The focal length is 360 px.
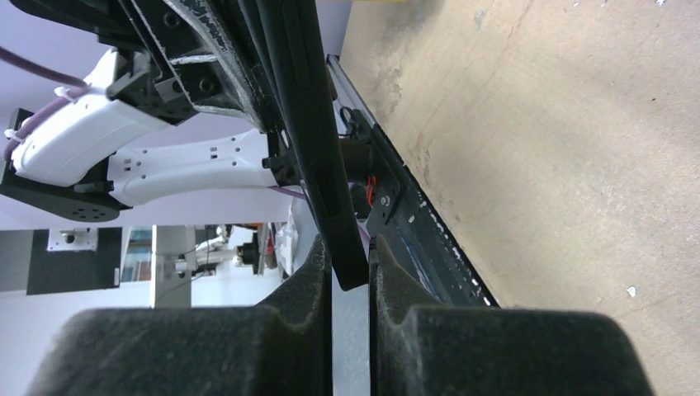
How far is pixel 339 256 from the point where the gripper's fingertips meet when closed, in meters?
0.043

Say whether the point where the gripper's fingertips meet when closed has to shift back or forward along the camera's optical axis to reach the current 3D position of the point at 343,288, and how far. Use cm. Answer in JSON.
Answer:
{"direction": "back", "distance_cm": 6.1}

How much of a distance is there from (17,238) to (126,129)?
126.8 centimetres

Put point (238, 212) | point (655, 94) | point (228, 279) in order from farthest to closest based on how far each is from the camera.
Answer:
point (228, 279) → point (238, 212) → point (655, 94)

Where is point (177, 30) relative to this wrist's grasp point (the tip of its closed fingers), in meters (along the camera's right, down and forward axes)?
(-0.076, -0.091, 0.004)

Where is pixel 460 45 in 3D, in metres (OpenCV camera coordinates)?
(0.101, -0.155, 0.348)

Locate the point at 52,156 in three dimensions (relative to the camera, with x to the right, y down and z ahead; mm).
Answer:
(-299, -47, 348)

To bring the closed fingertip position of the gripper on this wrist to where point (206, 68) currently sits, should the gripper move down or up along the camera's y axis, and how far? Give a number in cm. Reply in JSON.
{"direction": "up", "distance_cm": 7.7}

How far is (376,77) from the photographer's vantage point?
0.520m

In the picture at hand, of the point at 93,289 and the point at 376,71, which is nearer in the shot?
the point at 376,71

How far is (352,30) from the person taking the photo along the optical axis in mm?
604

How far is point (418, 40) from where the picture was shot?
418 mm

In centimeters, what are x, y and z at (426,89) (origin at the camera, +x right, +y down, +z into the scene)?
(7.8, -12.9, 40.3)

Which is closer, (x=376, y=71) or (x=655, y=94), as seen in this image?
(x=655, y=94)

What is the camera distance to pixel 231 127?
742 mm

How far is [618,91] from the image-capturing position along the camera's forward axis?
21.4 centimetres

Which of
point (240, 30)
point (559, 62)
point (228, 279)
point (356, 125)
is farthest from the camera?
point (228, 279)

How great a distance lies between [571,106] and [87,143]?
0.415 metres

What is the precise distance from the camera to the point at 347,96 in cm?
62.2

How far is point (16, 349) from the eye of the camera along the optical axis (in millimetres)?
2379

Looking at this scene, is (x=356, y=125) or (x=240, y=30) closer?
(x=240, y=30)

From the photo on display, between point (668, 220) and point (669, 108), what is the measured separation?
61 mm

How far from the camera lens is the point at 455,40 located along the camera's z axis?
1.166 feet

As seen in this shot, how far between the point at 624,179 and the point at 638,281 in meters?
0.060

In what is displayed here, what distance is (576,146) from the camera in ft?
0.786

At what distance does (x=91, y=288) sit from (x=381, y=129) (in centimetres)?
107.6

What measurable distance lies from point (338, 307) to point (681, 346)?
0.216m
